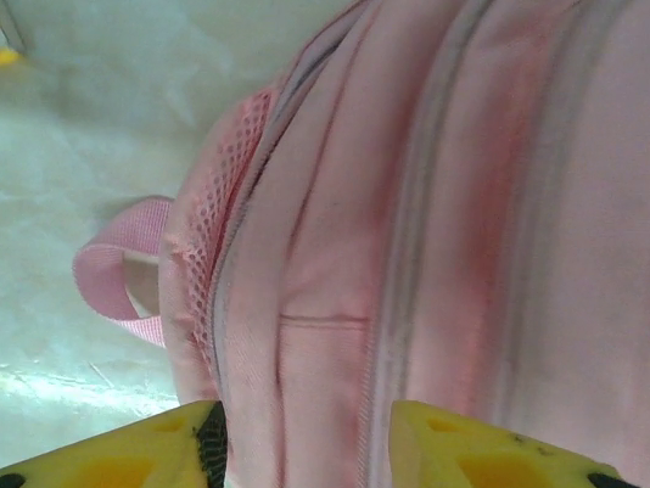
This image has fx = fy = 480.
(1) Please tell me whether the spot at 80,116 or the spot at 429,236 is farther from the camera.
Solution: The spot at 80,116
(2) Work out which of the spot at 622,217 and the spot at 74,454 is closer to the camera.
Solution: The spot at 74,454
(3) I need to know: is the spot at 414,37 nearer the camera than the spot at 158,50 is? (Y/N)
Solution: Y
(4) What's the z-distance of the spot at 605,134 from the camera? Roughly is fine.
Solution: ~11 centimeters
(5) Distance of the spot at 158,50 relative to the spot at 80,116? Roughly is fine.
Solution: ~4 centimeters
(6) Determine the distance from the spot at 605,134 to the spot at 74,454. Roughly is fine.
Solution: ~12 centimeters
(7) I'm wondering how far the spot at 622,217 is from the spot at 429,236. Roughly is fine.
Solution: ~4 centimeters
